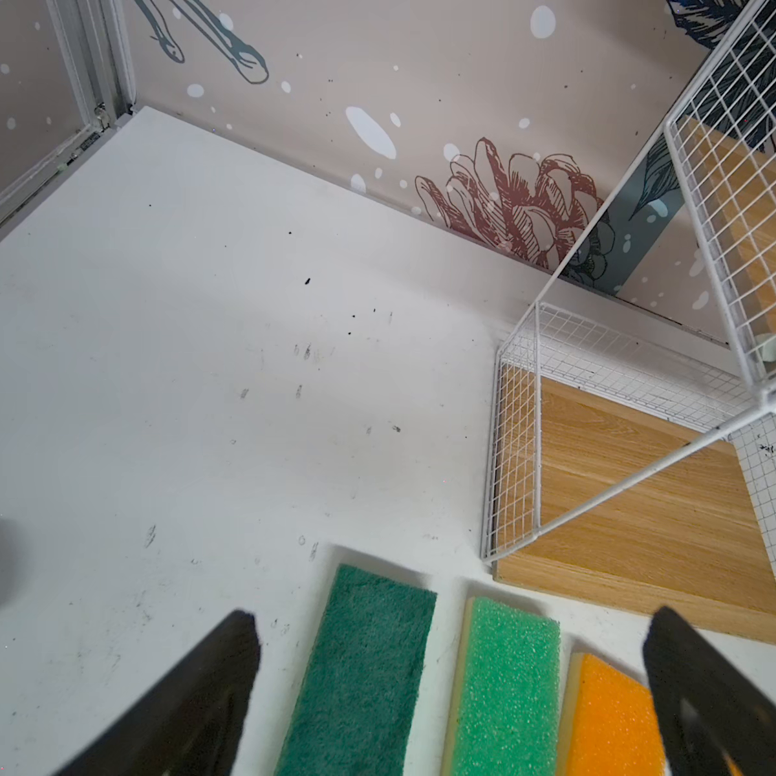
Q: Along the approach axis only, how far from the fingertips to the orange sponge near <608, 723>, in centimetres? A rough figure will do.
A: 10 centimetres.
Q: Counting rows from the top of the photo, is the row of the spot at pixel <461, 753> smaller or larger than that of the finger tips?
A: Larger.
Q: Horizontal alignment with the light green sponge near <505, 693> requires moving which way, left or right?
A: Right.
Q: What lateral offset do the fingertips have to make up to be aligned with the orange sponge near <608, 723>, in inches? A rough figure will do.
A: Right 4 inches.
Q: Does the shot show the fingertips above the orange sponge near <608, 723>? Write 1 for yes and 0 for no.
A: 1.
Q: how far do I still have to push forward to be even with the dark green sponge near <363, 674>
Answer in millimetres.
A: 95 millimetres.
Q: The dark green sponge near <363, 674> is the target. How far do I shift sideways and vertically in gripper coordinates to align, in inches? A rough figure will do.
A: Left 2 inches and down 7 inches.
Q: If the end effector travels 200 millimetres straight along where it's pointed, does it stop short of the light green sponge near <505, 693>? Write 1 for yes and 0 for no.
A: 0
